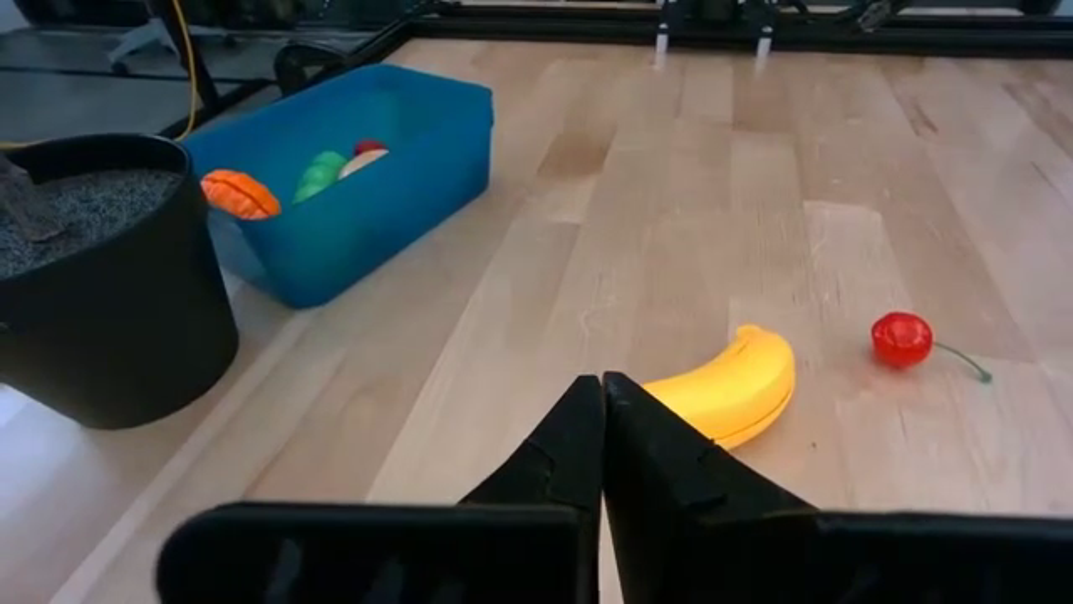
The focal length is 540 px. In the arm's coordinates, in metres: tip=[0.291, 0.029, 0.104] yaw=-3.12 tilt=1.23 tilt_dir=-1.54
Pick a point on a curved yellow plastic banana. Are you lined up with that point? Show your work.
Curved yellow plastic banana: pixel (728, 396)
Where the gripper would land if it went straight down: below the picture
Gap right in the picture ≈ 0.061 m
Gap up in the picture ≈ 0.069 m
Picture right, in the arm's axes = (cos(yaw), sin(yaw)) = (cos(-3.12), sin(-3.12)) = (-1.000, -0.022)
Picture up, in the arm's axes = (-sin(yaw), cos(yaw)) = (0.022, -1.000)
Move = gap right · picture right + gap up · picture up = 0.061 · (-1.000, -0.022) + 0.069 · (0.022, -1.000) = (-0.059, -0.070) m
New position = tip + move = (0.291, 0.029) + (-0.059, -0.070) = (0.232, -0.041) m
Length of the move = √((-0.059)² + (-0.070)²) = 0.092 m
Lined up (within 0.02 m)? 0.092 ≥ 0.02, so no
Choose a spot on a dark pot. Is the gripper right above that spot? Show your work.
Dark pot: pixel (118, 321)
Where the gripper would land if it went straight down: below the picture
Gap right in the picture ≈ -0.177 m
Gap up in the picture ≈ 0.087 m
Picture right, in the arm's axes = (cos(yaw), sin(yaw)) = (cos(-3.12), sin(-3.12)) = (-1.000, -0.022)
Picture up, in the arm's axes = (-sin(yaw), cos(yaw)) = (0.022, -1.000)
Move = gap right · picture right + gap up · picture up = -0.177 · (-1.000, -0.022) + 0.087 · (0.022, -1.000) = (0.179, -0.083) m
New position = tip + move = (0.291, 0.029) + (0.179, -0.083) = (0.470, -0.054) m
Length of the move = √(0.179² + (-0.083)²) = 0.197 m
Lined up (within 0.02 m)? 0.197 ≥ 0.02, so no
